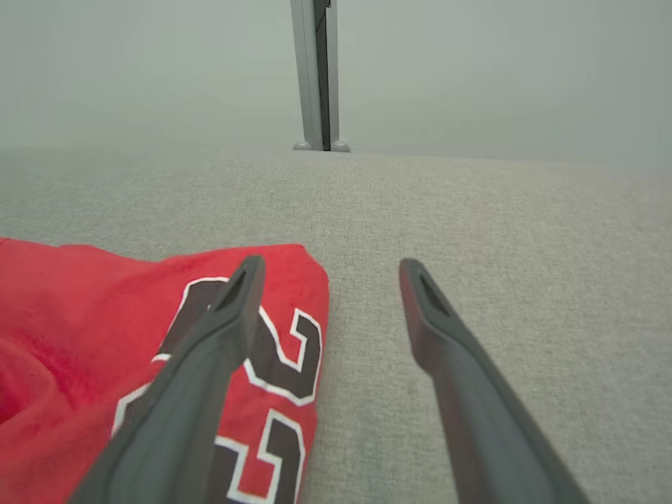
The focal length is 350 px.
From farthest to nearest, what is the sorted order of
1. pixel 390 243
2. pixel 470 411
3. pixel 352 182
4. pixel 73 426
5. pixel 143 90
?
pixel 143 90 → pixel 352 182 → pixel 390 243 → pixel 73 426 → pixel 470 411

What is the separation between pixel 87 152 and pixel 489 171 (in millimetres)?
475

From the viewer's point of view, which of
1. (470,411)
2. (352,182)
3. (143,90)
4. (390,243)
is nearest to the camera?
(470,411)

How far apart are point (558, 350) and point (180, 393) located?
19.0 centimetres

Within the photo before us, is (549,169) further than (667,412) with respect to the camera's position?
Yes

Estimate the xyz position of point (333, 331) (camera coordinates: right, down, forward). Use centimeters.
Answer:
(-0.1, 4.4, 19.1)

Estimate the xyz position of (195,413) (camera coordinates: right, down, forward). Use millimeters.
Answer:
(-26, 30, 63)

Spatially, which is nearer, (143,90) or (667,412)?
(667,412)

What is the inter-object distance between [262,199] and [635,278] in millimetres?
281

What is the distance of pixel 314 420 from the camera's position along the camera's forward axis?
0.14m

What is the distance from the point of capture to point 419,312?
0.09 metres

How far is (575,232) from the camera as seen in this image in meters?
0.26

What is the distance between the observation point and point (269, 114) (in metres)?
0.65

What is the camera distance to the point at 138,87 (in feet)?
2.12

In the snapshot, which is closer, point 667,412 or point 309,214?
point 667,412

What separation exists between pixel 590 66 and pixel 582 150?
0.15 metres

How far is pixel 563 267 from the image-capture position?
0.23m

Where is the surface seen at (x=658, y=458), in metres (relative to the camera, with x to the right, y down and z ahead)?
(0.139, 0.089, 0.139)

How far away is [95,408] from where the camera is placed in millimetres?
122

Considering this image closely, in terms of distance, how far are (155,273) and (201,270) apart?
2.0 cm

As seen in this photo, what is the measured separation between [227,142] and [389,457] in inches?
26.70

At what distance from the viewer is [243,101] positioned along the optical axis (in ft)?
2.10

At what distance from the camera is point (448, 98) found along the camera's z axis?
23.43 inches
